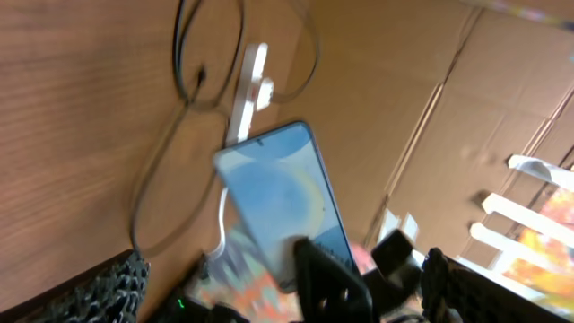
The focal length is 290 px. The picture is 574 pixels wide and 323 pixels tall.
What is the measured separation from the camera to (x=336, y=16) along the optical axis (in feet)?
2.735

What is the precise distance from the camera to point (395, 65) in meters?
0.841

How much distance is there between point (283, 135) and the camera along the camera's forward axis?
225 millimetres

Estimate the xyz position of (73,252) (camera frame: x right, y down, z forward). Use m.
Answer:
(-0.216, 0.091, 0.291)

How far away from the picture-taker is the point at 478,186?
0.904 metres

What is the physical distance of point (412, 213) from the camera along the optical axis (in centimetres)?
97.9

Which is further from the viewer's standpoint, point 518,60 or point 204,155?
point 518,60

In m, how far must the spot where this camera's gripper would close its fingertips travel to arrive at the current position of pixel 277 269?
0.176

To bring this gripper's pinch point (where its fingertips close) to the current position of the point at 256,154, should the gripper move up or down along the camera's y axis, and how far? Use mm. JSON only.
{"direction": "up", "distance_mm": 40}

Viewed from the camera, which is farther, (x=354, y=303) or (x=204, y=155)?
(x=204, y=155)

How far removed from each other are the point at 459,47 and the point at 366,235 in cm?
65.8

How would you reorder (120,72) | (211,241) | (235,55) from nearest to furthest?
(120,72), (235,55), (211,241)

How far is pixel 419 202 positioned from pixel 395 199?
0.254 feet

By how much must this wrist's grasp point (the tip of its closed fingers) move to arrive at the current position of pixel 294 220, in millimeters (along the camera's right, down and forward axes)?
(7, 16, 156)

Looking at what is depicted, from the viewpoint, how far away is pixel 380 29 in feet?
2.690

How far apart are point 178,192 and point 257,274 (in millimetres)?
869

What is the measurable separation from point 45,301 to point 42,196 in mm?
228

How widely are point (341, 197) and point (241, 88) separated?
60.3 centimetres

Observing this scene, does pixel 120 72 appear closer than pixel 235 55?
Yes

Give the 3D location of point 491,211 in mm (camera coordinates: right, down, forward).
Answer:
(648, 156, 921)

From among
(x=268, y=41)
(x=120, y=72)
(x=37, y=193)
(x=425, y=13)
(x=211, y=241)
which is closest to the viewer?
(x=37, y=193)

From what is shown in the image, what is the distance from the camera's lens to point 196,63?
38.4 centimetres

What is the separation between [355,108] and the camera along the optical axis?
904 mm

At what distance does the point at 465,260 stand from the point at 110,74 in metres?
1.144

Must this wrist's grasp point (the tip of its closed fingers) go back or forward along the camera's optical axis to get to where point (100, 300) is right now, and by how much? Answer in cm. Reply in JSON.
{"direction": "back", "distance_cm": 2.1}

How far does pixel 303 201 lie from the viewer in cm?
24.7

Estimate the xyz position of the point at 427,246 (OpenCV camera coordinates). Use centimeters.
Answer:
(48.4, 29.2, 100.6)
